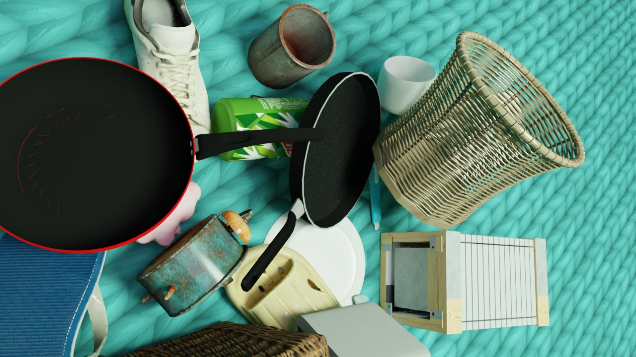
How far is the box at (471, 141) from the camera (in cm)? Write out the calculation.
Edges: (425, 148), (530, 148)
Physical size ≈ 19.0 cm
Apparent size = 530 − 425 = 105 px
Focal length ≈ 460 px
Depth = focal length × physical size ÷ apparent size = 460 × 19.0 ÷ 105 = 83.2 cm
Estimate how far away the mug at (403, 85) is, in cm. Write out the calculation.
Edges: (401, 55), (401, 115)
Physical size ≈ 10.2 cm
Apparent size = 115 − 55 = 60 px
Depth = focal length × physical size ÷ apparent size = 460 × 10.2 ÷ 60 = 78.2 cm
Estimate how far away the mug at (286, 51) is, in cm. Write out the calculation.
Edges: (249, 68), (330, 23)
Physical size ≈ 13.3 cm
Apparent size = √((330 − 249)² + (68 − 23)²) = 93 px
Depth = focal length × physical size ÷ apparent size = 460 × 13.3 ÷ 93 = 65.8 cm
